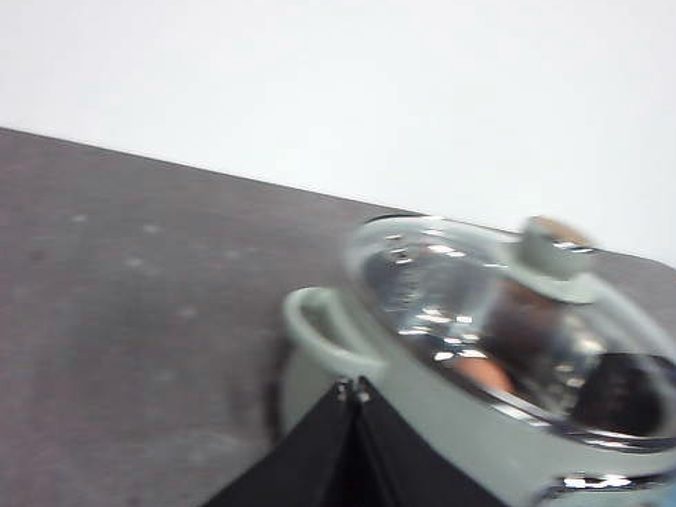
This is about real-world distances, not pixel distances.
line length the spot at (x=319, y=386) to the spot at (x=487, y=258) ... 19 cm.
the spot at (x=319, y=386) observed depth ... 35 cm.
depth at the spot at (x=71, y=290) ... 49 cm.
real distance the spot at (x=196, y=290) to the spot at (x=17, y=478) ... 24 cm.
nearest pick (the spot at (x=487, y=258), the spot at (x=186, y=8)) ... The spot at (x=487, y=258).
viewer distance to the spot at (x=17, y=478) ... 33 cm.
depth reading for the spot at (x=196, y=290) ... 55 cm.
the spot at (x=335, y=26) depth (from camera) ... 77 cm.
